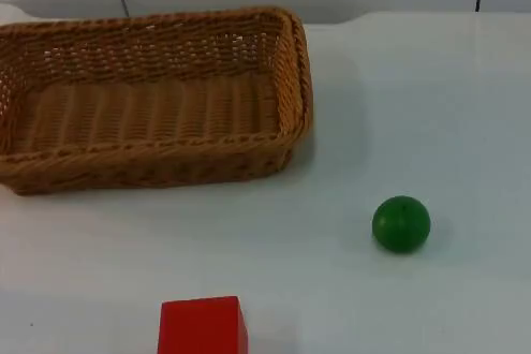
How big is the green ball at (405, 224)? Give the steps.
Actual span ≈ 4.5 cm
Edge pixels: (371, 224), (430, 224)
Span in the image = 430 - 371 = 59 px
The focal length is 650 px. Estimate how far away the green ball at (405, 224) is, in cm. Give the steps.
Distance = focal length × actual span / span in the image = 650 × 4.5 / 59 = 49.6 cm
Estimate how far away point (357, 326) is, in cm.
46.5
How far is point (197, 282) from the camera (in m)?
0.49
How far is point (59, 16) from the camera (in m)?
0.77
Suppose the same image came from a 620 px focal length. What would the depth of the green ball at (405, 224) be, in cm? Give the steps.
Distance = focal length × actual span / span in the image = 620 × 4.5 / 59 = 47.3 cm
